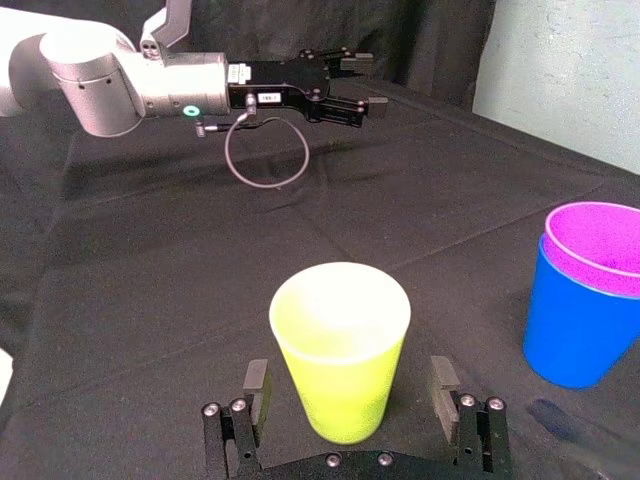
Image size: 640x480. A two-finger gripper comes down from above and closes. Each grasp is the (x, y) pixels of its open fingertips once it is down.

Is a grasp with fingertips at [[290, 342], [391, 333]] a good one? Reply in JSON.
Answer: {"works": false, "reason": "too_narrow"}

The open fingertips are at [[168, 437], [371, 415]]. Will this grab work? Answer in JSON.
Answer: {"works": false, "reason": "finger_hits_object"}

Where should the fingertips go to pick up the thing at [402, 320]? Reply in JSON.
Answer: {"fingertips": [[257, 350], [428, 342]]}

